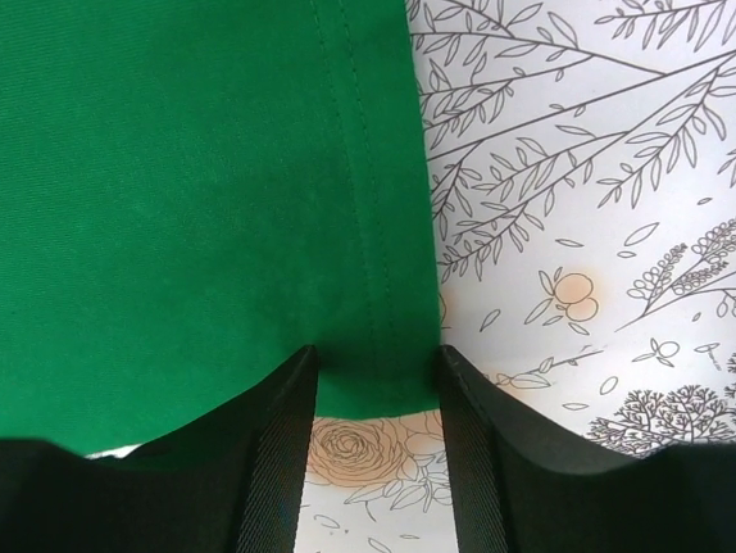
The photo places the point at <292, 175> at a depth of 13 cm.
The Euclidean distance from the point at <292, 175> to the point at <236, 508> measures 8 cm.
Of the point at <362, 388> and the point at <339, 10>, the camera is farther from the point at <362, 388>.
